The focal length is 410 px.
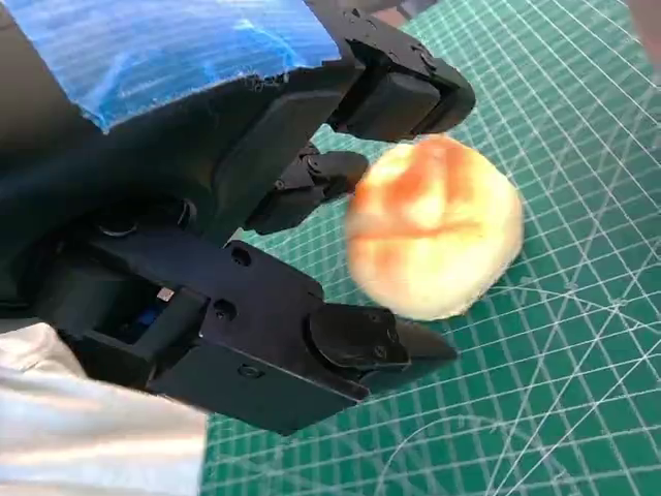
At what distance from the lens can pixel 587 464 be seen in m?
0.12

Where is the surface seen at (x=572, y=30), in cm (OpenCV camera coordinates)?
(14.1, -12.8, 23.2)

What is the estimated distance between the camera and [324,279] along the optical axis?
0.23 meters

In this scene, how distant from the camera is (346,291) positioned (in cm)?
21.9

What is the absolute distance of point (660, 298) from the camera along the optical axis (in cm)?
13.6

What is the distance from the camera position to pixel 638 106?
18.1cm

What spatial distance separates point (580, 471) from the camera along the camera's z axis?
12.3 centimetres

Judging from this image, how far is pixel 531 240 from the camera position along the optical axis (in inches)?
6.88

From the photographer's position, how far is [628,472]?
11.7cm

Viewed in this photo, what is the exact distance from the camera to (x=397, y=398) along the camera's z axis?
0.17 m
